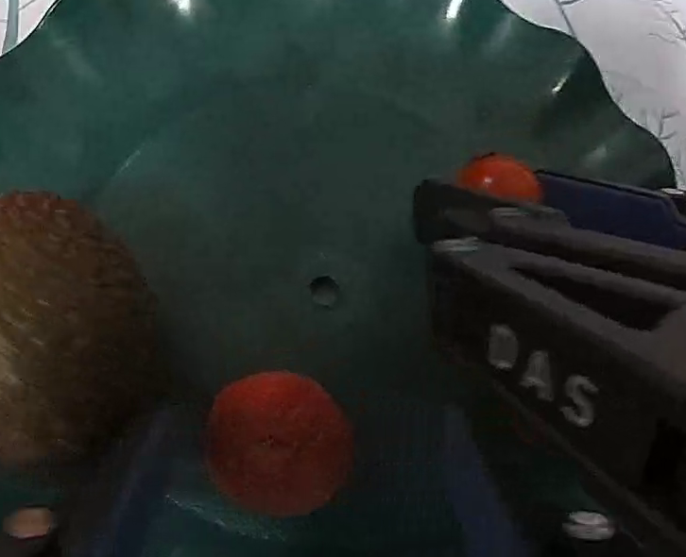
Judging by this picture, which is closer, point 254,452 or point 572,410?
point 572,410

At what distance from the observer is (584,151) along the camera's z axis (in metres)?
0.178

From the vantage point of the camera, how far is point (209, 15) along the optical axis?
17.4cm

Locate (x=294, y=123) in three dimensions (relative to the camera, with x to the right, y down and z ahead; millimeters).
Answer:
(-15, -48, 175)

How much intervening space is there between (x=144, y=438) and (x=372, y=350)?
0.076 m

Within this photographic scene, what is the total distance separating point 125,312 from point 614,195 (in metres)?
0.123

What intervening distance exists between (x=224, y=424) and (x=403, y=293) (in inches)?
2.56

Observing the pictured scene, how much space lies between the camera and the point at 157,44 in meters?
0.169

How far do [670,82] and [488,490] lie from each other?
0.744 feet

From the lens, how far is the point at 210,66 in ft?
0.574

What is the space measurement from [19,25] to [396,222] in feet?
0.529

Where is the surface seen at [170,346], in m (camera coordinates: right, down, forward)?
(-0.045, 0.018, 0.148)

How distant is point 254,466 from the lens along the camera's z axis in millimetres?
119

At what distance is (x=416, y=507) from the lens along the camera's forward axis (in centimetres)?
14.5

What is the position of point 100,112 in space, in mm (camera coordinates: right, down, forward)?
(-74, -51, 162)

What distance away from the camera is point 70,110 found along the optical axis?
0.518 ft

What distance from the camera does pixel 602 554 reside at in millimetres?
69

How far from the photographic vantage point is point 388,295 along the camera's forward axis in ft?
0.531

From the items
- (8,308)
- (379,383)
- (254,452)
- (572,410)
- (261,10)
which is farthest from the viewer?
(261,10)

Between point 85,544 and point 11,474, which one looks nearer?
point 85,544

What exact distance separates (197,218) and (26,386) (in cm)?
7.9

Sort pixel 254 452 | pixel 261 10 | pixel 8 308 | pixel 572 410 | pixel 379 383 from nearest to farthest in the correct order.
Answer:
1. pixel 572 410
2. pixel 8 308
3. pixel 254 452
4. pixel 379 383
5. pixel 261 10

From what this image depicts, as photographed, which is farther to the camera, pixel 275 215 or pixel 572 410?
pixel 275 215
